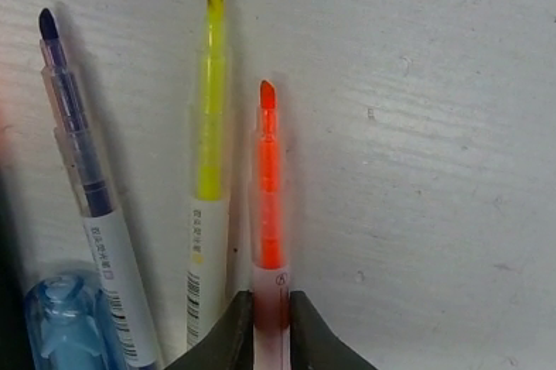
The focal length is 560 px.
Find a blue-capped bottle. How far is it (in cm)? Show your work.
Pixel: (78, 357)
Edge pixels: (34, 357), (114, 325)
Size in the image = √((114 - 34)² + (357 - 325)²) = 86 px
Actual size ≈ 2.3 cm
Depth = focal length × actual size / size in the image = 560 × 2.3 / 86 = 15.0 cm
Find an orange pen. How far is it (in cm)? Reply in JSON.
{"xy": [270, 259], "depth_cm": 14.1}
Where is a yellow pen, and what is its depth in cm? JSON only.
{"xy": [211, 182], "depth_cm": 12.9}
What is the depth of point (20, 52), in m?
0.118
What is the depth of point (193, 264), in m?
0.141
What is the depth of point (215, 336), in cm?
11.2
